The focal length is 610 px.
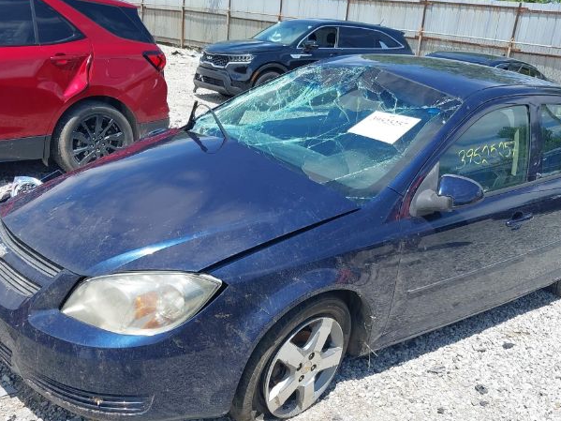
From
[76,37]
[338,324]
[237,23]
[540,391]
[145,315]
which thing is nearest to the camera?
[145,315]

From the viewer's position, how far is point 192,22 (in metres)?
23.5

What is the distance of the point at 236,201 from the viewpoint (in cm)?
291

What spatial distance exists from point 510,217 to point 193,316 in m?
2.11

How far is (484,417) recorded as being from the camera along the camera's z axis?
324 centimetres

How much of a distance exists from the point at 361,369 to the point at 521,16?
1658cm

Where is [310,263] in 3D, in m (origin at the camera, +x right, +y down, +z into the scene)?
(0.13, 0.24, 2.71)

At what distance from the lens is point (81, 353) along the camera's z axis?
2.44 metres

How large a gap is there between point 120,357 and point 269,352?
2.12 ft

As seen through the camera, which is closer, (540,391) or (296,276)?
(296,276)

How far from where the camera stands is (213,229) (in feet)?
8.86

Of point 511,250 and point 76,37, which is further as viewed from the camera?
point 76,37

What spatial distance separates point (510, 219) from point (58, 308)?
2.56 metres

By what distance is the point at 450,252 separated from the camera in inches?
131

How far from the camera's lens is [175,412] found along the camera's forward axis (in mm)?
2574

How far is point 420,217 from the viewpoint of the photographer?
314 cm

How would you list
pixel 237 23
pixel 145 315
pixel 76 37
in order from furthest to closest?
pixel 237 23 → pixel 76 37 → pixel 145 315

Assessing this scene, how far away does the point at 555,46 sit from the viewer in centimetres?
1690

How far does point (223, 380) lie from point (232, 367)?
2.8 inches

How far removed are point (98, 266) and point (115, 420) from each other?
2.10 feet

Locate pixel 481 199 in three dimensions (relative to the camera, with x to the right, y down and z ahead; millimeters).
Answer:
(1104, -61, 3348)

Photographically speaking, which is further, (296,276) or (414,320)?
(414,320)

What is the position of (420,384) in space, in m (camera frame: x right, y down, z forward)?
(0.80, 1.00, 3.46)
